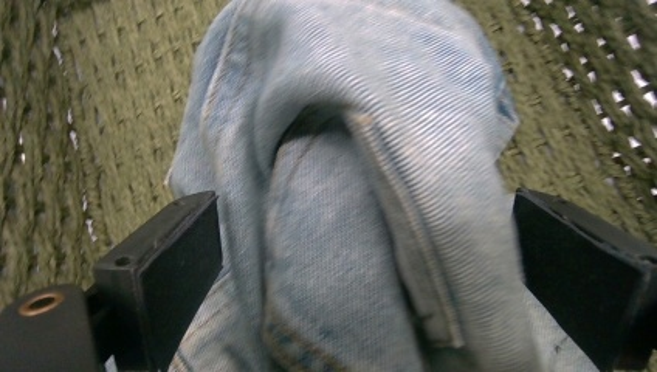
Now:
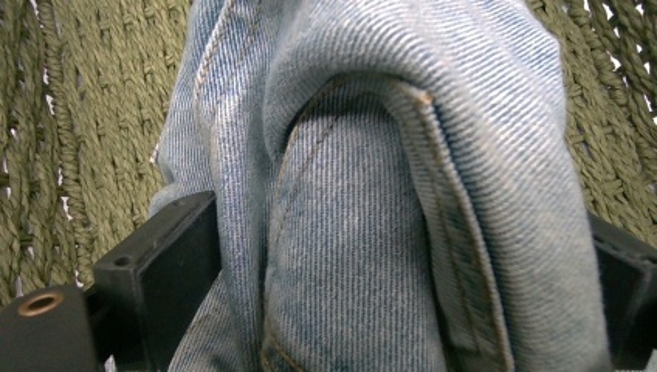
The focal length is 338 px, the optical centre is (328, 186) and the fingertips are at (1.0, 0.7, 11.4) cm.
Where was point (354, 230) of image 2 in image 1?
[330, 223]
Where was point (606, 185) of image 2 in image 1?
[568, 181]
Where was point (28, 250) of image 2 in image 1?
[62, 267]
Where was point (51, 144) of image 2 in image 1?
[77, 175]
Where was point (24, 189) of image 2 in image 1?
[56, 215]
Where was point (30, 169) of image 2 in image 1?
[60, 197]
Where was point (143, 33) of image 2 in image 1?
[152, 73]
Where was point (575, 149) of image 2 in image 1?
[539, 151]
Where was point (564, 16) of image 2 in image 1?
[520, 35]
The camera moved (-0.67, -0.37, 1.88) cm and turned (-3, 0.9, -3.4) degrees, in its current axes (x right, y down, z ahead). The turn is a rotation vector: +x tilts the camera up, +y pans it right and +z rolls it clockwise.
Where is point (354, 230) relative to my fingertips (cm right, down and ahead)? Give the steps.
Match in image 1: (330, 223)
Lens distortion: small
Without the rotation = (330, 223) rotated by (3, -0.9, 3.4) degrees = (323, 205)
Shift in x = 323 - 354 = -31 px
Pixels from centre = 323 - 328 = -5 px
Depth = (focal length × move right - pixels from centre × move ahead) / shift = (338 × (-0.67) - (-5) × 1.88) / (-31) = (-226.46 - (-9.4)) / (-31) = -217.06 / (-31) = 7.0 cm
Right of the camera = (x - centre x) × depth / focal length = (354 - 328) × 7.0 / 338 = 0.5 cm
Down from the camera = (y - centre y) × depth / focal length = (230 - 186) × 7.0 / 338 = 0.9 cm
From the fingertips = (right, down, depth) - fingertips = (0.5, 0.9, 7.0) - (1.0, 0.7, 11.4) = (-0.5, 0.2, -4.4) cm
Between the fingers? maybe
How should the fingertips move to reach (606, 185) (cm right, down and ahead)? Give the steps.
Match in image 1: (568, 181)
Lens distortion: small
Without the rotation = (568, 181) rotated by (3, -0.9, 3.4) degrees = (561, 177)
Shift in x = 561 - 606 = -45 px
Pixels from centre = 561 - 328 = 233 px
Depth = (focal length × move right - pixels from centre × move ahead) / shift = (338 × (-0.67) - 233 × 1.88) / (-45) = (-226.46 - 438.04) / (-45) = -664.5 / (-45) = 14.8 cm
Right of the camera = (x - centre x) × depth / focal length = (606 - 328) × 14.8 / 338 = 12.2 cm
Down from the camera = (y - centre y) × depth / focal length = (185 - 186) × 14.8 / 338 = 0.0 cm
From the fingertips = (right, down, depth) - fingertips = (12.2, 0.0, 14.8) - (1.0, 0.7, 11.4) = (11.2, -0.7, 3.4) cm
Between the fingers? no
